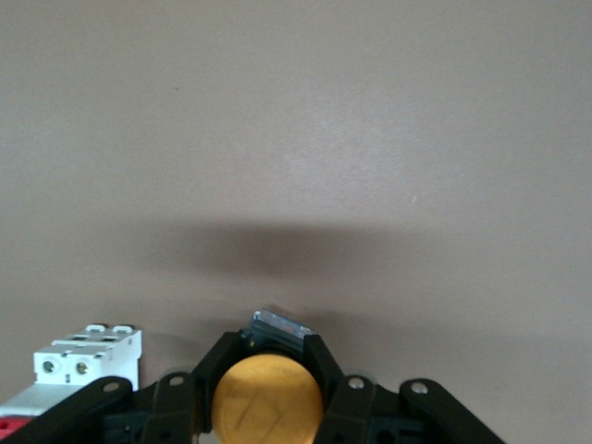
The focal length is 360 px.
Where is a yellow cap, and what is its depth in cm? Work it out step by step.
Location: (268, 401)
Edges: (214, 399), (321, 399)
Apparent size = 321 - 214 = 107 px
Physical size: about 3.3 cm
Depth = focal length * physical size / apparent size = 360 * 3.3 / 107 = 11.1 cm
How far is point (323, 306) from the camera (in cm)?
21.5
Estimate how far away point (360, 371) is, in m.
0.22
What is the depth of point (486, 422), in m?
0.21
